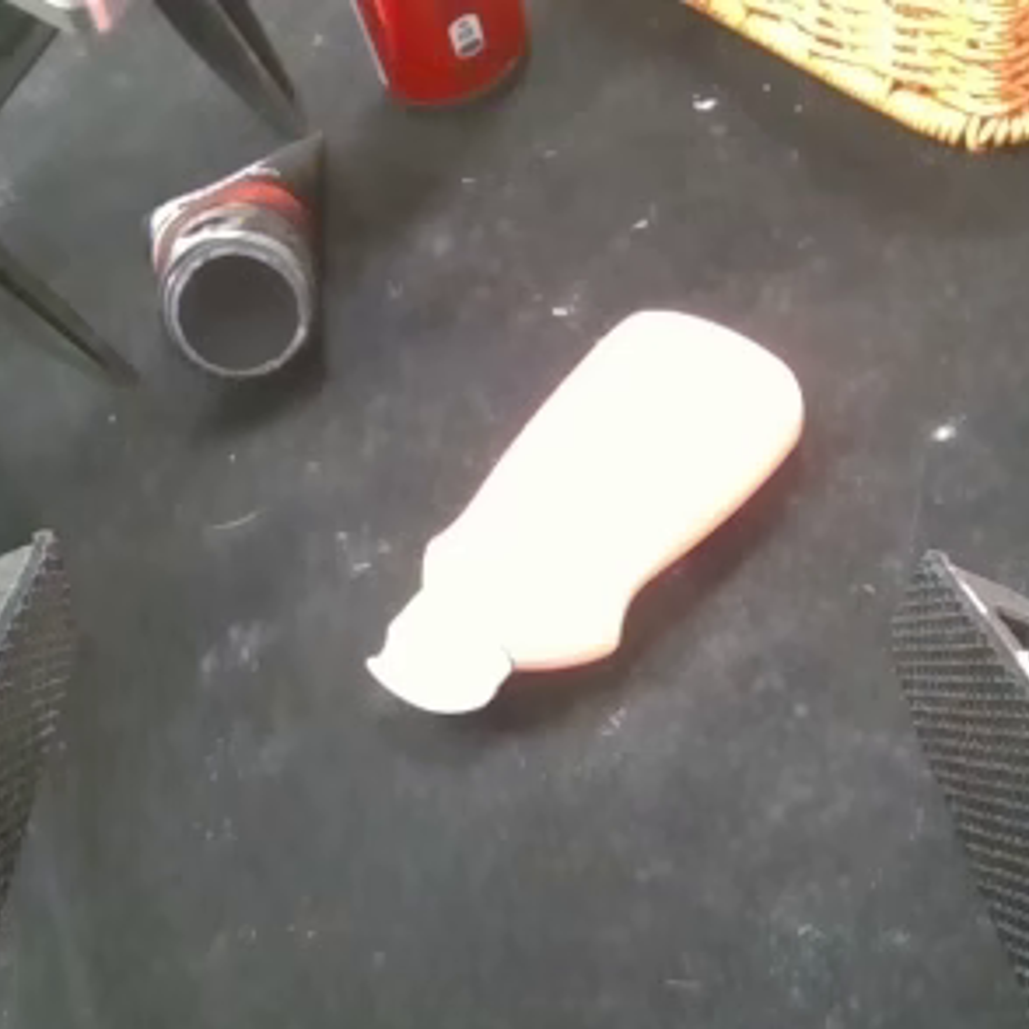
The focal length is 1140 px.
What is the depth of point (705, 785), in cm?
24.4
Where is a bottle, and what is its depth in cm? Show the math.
Location: (666, 425)
Endpoints: (418, 706), (744, 341)
Span in the image = √((744 - 418)² + (706 - 341)²) = 489 px
Real span ≈ 11.8 cm
Distance from the camera = focal length × real span / span in the image = 1140 × 11.8 / 489 = 27.5 cm
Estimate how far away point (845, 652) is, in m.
0.249
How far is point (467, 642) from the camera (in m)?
0.260
